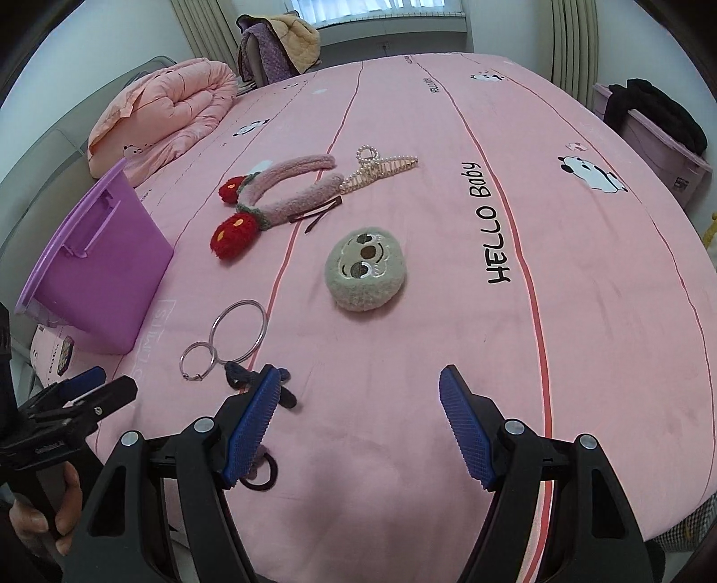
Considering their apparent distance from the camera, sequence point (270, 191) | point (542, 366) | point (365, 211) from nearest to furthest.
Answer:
point (542, 366) → point (365, 211) → point (270, 191)

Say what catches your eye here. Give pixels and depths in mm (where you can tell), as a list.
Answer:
- folded pink quilt (170, 112): 656 mm
- patterned case (62, 354)
- sloth clip (365, 268): 213 mm
- black bead hair tie (262, 470)

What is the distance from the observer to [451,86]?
20.98 inches

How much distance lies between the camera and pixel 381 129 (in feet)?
1.41

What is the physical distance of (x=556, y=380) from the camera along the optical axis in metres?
0.16

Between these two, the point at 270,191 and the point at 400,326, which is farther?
the point at 270,191

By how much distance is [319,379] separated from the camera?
20.9 centimetres

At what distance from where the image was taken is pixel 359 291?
20.9cm

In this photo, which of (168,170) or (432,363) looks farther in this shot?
(168,170)

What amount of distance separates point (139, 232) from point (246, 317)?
9.29 inches

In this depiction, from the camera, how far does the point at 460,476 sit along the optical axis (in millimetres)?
148

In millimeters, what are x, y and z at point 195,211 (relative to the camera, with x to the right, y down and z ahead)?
(-312, -179, 431)

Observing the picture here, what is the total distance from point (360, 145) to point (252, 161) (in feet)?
0.80

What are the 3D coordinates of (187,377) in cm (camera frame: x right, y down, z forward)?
(-17.8, 7.3, 23.6)

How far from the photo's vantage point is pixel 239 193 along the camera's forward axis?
359mm

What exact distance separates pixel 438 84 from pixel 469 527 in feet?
2.89

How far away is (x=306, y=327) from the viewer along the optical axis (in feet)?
0.78

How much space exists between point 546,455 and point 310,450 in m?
0.16
